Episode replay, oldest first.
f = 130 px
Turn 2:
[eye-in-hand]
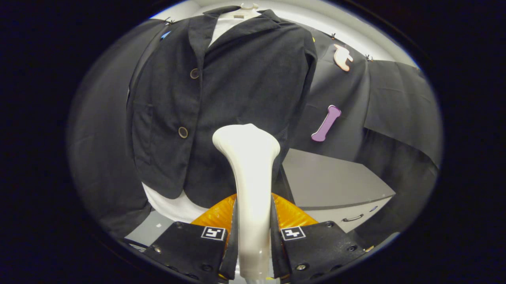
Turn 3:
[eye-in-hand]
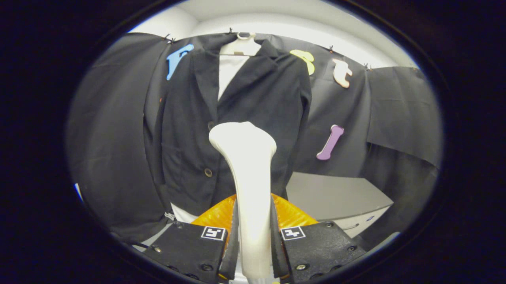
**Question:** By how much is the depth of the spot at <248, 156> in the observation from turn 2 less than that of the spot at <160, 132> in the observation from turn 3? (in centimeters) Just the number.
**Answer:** 16.0

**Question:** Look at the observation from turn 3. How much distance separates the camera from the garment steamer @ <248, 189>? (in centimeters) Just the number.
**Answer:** 12.0

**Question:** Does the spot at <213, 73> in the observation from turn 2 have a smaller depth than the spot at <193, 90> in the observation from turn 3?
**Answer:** yes

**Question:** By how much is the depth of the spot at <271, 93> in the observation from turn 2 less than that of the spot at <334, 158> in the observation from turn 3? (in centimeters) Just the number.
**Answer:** 63.7

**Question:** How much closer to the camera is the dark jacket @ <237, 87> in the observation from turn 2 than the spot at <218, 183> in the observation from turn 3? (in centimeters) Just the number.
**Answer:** 11.0

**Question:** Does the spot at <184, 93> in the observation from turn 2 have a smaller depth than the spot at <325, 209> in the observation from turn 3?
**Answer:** yes

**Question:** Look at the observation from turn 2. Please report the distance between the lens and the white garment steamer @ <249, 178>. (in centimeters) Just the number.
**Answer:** 12.7

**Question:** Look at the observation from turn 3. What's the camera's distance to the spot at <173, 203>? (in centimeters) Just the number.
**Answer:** 32.9

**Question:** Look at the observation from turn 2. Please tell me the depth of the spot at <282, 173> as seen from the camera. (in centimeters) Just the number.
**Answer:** 29.6

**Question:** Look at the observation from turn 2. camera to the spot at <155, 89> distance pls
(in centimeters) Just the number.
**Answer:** 16.8

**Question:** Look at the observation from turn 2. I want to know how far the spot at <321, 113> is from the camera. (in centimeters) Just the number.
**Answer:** 67.3

